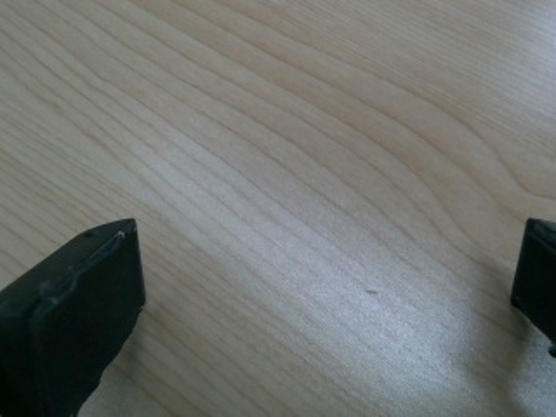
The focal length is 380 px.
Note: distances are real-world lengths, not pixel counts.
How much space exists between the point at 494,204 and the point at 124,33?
0.15 metres

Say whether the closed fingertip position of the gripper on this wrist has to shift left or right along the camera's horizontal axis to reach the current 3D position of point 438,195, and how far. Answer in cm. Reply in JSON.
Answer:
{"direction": "right", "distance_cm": 3.5}

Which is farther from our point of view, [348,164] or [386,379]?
[348,164]

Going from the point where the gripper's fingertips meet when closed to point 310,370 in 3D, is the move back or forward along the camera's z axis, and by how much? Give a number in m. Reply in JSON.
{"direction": "back", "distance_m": 0.018}

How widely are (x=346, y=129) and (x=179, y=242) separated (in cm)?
6.4

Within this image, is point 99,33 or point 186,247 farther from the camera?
point 99,33

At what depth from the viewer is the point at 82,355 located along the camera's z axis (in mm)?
64

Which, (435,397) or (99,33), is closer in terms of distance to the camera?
(435,397)

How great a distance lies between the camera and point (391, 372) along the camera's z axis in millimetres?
92

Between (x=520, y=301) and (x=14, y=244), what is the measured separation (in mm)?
139

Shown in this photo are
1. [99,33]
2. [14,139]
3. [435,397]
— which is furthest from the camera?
[99,33]

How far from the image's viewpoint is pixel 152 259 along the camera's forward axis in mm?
109

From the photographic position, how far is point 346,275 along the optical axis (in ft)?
0.34

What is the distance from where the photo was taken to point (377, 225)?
0.358ft

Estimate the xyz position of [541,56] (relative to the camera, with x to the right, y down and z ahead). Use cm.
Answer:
(9.6, -5.5, 13.3)

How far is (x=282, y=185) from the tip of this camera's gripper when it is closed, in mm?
19

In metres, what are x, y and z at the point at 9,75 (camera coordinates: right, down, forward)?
(-0.100, -0.050, 0.145)

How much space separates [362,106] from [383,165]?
2.4cm

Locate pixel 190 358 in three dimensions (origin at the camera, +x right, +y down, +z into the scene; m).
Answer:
(-0.022, 0.038, 0.097)

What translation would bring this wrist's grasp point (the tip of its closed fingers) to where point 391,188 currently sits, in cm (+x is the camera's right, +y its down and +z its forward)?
(2.1, -1.3, 0.2)

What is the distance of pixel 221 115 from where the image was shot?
130mm

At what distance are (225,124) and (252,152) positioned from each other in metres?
0.01

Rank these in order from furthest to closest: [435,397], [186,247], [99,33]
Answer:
[99,33] → [186,247] → [435,397]

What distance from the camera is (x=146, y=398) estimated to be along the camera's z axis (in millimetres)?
94

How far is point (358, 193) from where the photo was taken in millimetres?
114

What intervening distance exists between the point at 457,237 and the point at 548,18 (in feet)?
0.34

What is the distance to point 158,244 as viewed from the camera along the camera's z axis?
11.1cm
